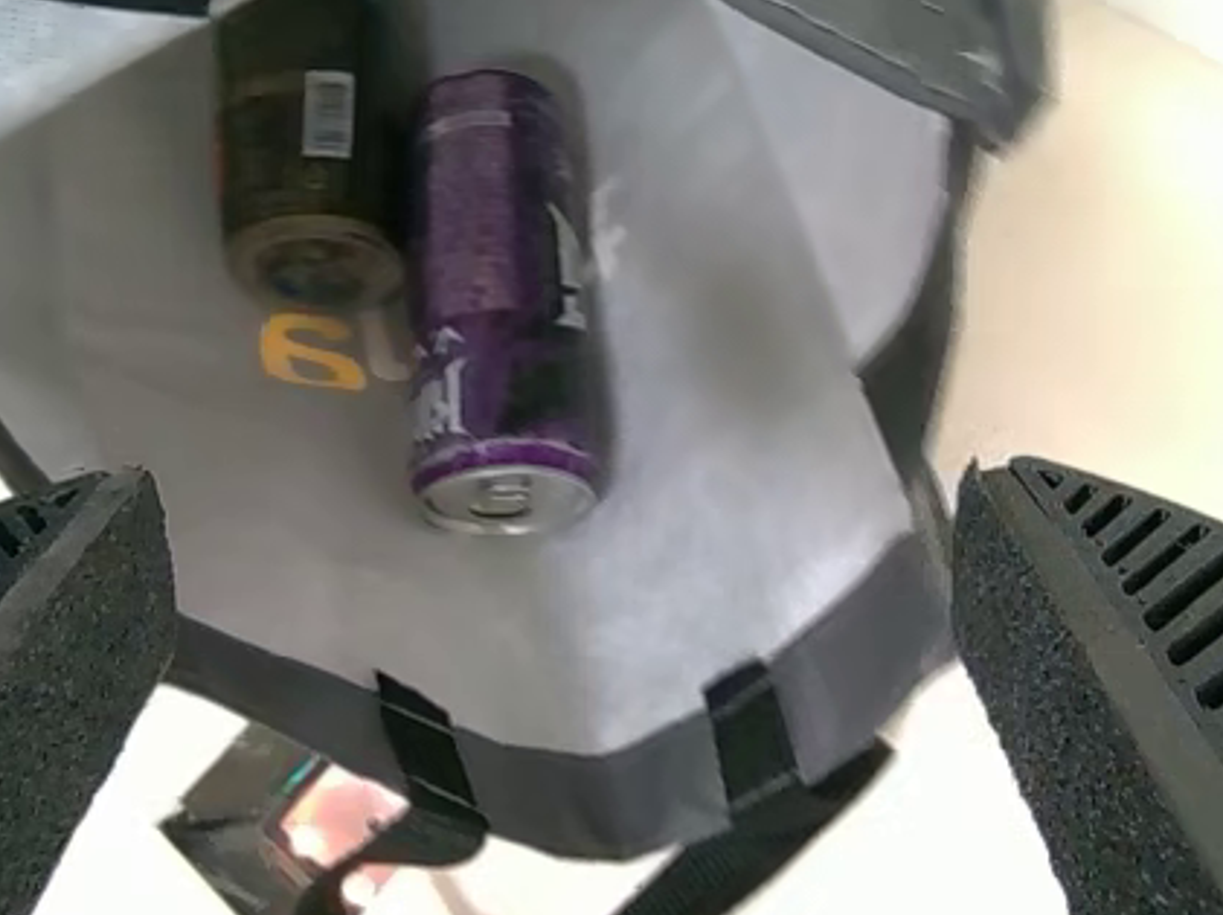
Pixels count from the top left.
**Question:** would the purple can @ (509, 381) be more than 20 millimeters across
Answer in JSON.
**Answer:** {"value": true}

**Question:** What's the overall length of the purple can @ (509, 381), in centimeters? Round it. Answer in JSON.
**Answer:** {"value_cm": 16}

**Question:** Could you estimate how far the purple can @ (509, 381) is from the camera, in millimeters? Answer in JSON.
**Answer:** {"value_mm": 339}

